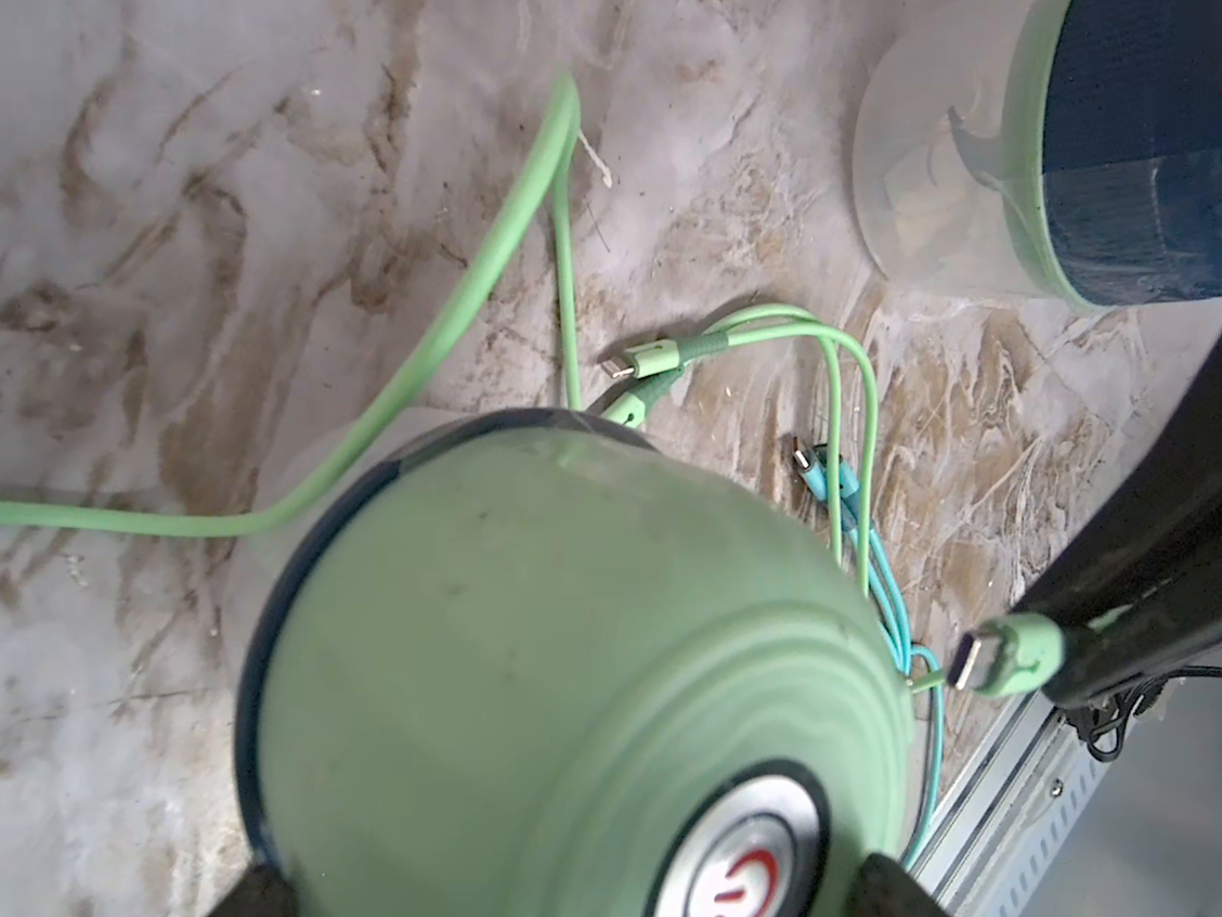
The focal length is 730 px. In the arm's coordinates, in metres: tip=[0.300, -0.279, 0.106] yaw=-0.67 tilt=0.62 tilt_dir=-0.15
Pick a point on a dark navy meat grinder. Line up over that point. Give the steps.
Dark navy meat grinder: pixel (1143, 112)
Spot straight below the gripper: (574, 896)
Gap right in the image ≈ 0.153 m
Gap up in the image ≈ 0.113 m
Image right, in the arm's axes = (cos(yaw), sin(yaw)) = (cos(-0.67), sin(-0.67)) = (0.784, -0.621)
Image up, in the arm's axes = (-sin(yaw), cos(yaw)) = (0.621, 0.784)
Move = gap right * image right + gap up * image up = 0.153 * (0.784, -0.621) + 0.113 * (0.621, 0.784) = (0.190, -0.006) m
Target = tip + move = (0.300, -0.279) + (0.190, -0.006) = (0.490, -0.285) m
Length of the move = sqrt(0.190^2 + (-0.006)^2) = 0.190 m
Already lined up (within 0.02 m)? 0.190 >= 0.02, so no
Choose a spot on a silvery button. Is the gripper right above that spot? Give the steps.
Silvery button: pixel (732, 893)
Spot straight below the gripper: (574, 896)
Gap right in the image ≈ 0.006 m
Gap up in the image ≈ 0.011 m
Image right, in the arm's axes = (cos(yaw), sin(yaw)) = (cos(-0.67), sin(-0.67)) = (0.784, -0.621)
Image up, in the arm's axes = (-sin(yaw), cos(yaw)) = (0.621, 0.784)
Move = gap right * image right + gap up * image up = 0.006 * (0.784, -0.621) + 0.011 * (0.621, 0.784) = (0.012, 0.005) m
Target = tip + move = (0.300, -0.279) + (0.012, 0.005) = (0.312, -0.274) m
Length of the move = sqrt(0.012^2 + 0.005^2) = 0.013 m
Lined up (within 0.02 m)? 0.013 < 0.02, so yes
